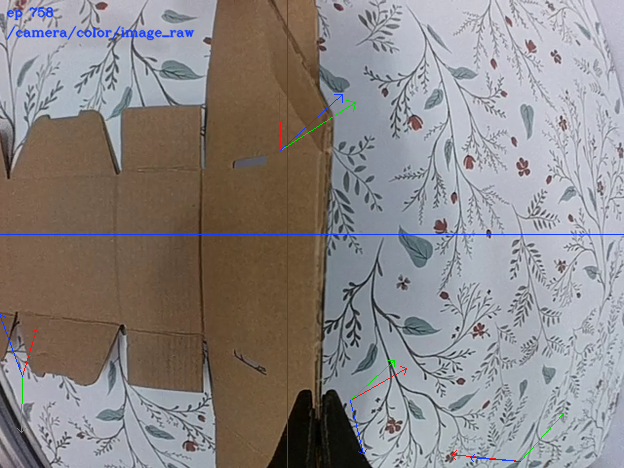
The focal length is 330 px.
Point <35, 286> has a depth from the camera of seven inches.
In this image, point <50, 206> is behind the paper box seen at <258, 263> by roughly one inch.
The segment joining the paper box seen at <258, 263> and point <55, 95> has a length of eight inches.
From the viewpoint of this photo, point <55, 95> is seven inches away.
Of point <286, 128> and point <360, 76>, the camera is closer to point <286, 128>.
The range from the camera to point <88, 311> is seven inches.
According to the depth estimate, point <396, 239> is nine inches from the camera.
